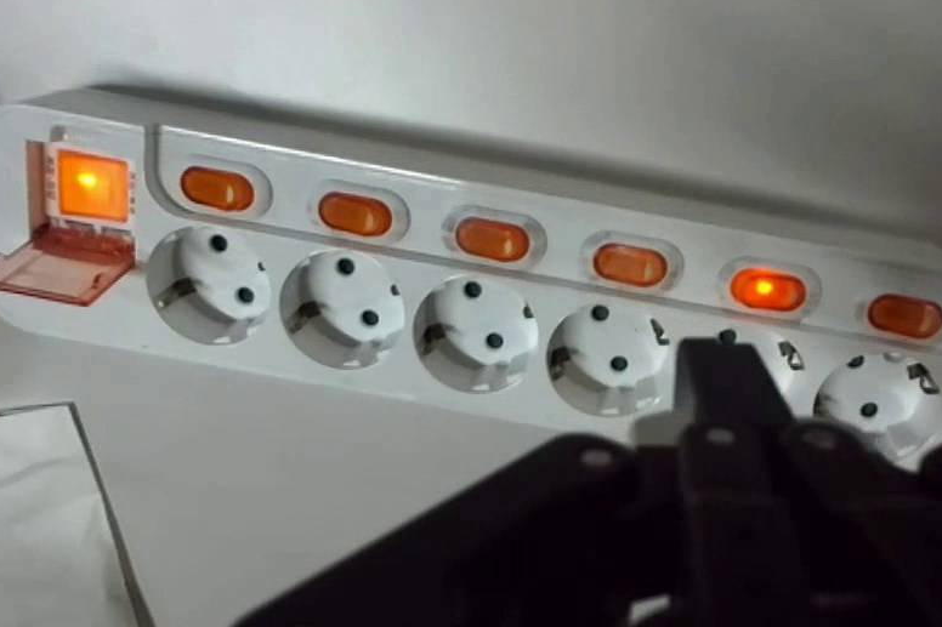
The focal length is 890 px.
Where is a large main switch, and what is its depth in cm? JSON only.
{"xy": [92, 184], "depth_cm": 27.3}
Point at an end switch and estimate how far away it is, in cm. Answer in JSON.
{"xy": [904, 314], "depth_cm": 27.2}
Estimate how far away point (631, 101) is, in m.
0.286
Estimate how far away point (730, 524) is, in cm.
10.0
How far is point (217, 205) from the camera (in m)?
0.268
